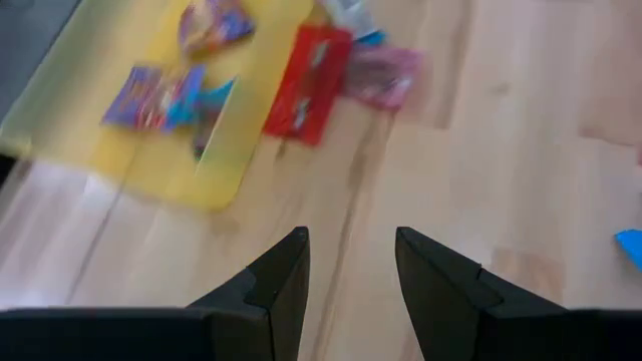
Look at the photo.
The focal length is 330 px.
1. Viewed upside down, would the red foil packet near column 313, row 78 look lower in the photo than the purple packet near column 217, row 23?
No
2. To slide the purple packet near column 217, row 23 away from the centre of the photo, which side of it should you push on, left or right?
Right
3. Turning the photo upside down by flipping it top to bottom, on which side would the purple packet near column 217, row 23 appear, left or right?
Left
